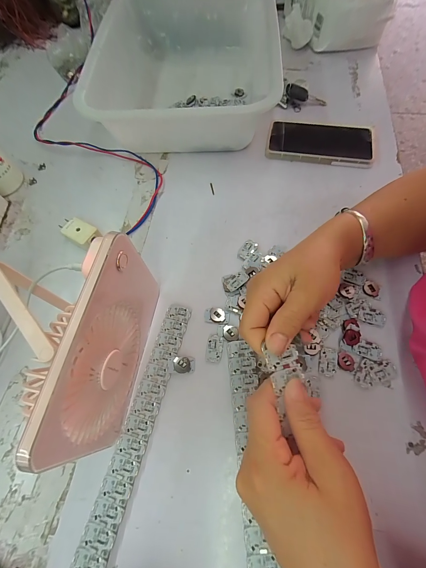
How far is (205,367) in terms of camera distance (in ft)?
0.94

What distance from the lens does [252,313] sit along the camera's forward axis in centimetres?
21.1

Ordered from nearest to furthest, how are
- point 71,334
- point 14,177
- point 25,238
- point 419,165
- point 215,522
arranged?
1. point 71,334
2. point 215,522
3. point 25,238
4. point 14,177
5. point 419,165

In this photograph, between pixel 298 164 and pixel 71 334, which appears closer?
pixel 71 334

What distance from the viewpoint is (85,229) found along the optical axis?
14.10 inches

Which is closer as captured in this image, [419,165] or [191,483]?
[191,483]

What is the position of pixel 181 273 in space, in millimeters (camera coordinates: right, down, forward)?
(-41, -14, 339)

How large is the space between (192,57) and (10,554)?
0.82 meters

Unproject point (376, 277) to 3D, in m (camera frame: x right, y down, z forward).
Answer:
(0.204, -0.008, 0.318)

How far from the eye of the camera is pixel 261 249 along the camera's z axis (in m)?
0.34

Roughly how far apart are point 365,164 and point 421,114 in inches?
64.93

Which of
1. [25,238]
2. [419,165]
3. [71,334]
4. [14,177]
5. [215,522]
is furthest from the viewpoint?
[419,165]

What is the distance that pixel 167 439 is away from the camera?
259mm

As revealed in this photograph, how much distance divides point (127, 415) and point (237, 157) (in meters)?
0.40

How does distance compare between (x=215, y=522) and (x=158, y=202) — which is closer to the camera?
(x=215, y=522)

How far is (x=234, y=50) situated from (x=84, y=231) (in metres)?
0.51

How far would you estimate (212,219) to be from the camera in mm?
377

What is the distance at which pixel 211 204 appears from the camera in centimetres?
38.8

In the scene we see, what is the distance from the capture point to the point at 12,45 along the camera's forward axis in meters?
0.64

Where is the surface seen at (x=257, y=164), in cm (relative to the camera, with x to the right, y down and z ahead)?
(7.3, -19.4, 41.6)

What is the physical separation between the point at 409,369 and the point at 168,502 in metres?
0.28

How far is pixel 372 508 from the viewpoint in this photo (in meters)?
0.23

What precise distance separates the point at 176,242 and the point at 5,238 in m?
0.27
